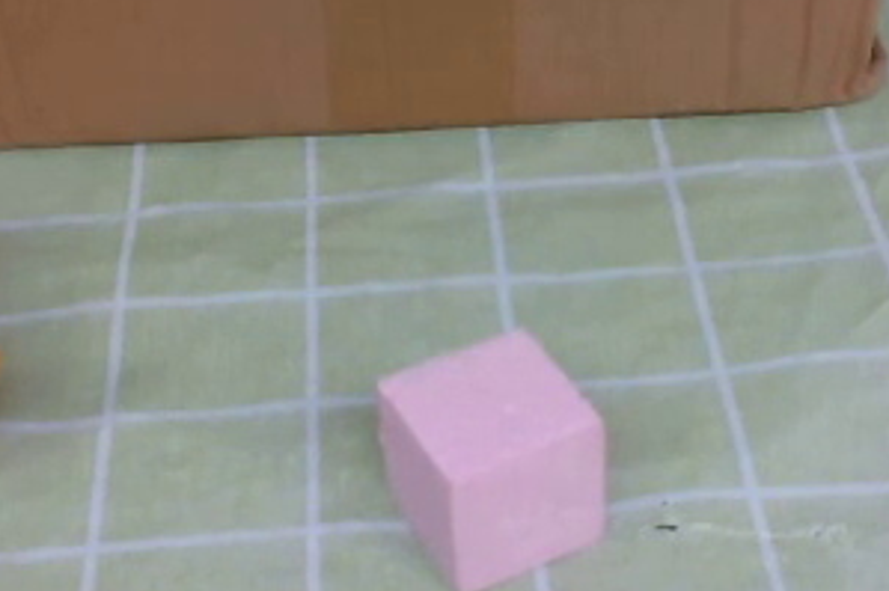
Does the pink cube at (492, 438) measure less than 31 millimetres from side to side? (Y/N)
N

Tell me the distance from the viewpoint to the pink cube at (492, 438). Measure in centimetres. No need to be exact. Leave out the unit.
37

